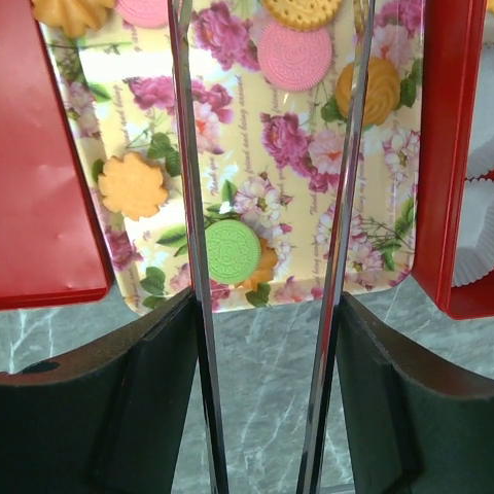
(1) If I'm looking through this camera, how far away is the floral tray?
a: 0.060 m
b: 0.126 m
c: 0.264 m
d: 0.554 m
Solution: c
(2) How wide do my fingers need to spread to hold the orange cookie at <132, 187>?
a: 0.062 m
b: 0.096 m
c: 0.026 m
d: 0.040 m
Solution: d
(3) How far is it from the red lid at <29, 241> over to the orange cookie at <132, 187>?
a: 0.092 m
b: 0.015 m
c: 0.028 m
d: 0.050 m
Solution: a
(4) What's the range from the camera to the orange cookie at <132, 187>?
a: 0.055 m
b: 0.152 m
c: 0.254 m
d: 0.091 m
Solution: c
